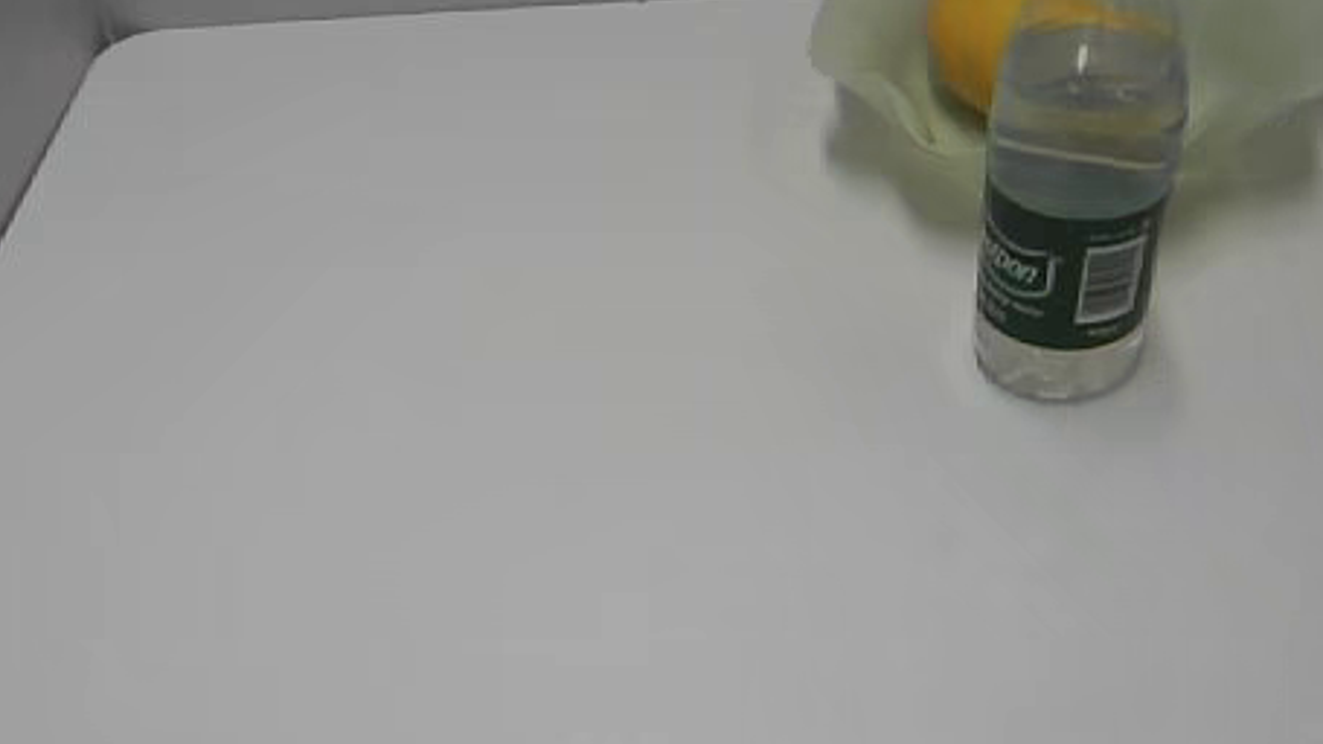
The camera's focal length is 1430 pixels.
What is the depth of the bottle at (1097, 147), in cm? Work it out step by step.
Real span ~ 5.6 cm
Edges: (991, 140), (1179, 153)
Apparent span = sqrt((1179 - 991)**2 + (153 - 140)**2) = 188 px
Distance from the camera = focal length * real span / apparent span = 1430 * 5.6 / 188 = 42.6 cm
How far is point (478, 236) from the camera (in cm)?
57.2
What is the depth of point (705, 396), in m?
0.504
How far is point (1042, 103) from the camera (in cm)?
42.2
